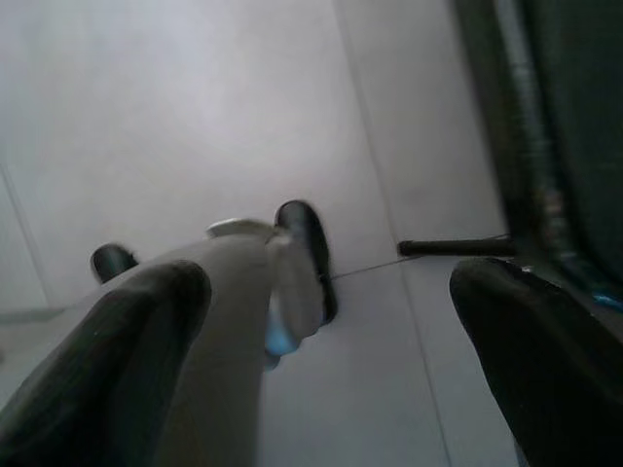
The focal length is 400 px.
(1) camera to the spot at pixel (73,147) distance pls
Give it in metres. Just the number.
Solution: 0.617
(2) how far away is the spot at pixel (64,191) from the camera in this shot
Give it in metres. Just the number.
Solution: 0.630
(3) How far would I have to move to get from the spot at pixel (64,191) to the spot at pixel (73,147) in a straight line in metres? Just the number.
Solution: 0.072
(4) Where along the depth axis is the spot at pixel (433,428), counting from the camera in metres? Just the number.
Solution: 0.631
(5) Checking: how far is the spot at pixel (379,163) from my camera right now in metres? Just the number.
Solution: 0.581
